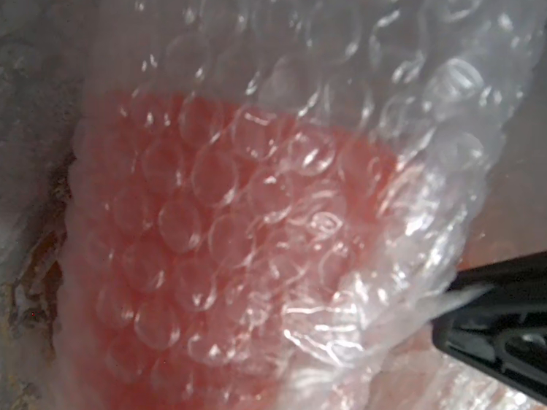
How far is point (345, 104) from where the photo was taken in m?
0.08

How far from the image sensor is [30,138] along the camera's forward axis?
13.8cm

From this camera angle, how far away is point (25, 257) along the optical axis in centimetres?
13.9

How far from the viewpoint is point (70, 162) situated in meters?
0.14

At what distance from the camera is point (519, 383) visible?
0.450ft

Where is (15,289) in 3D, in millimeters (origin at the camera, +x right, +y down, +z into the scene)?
(-79, 24, 138)

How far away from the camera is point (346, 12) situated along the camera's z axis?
80 mm

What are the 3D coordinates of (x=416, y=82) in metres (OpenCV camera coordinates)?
(0.021, -0.017, 0.083)

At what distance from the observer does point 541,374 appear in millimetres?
135

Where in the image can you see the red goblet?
(209, 270)

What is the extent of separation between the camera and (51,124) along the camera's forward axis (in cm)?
14.1
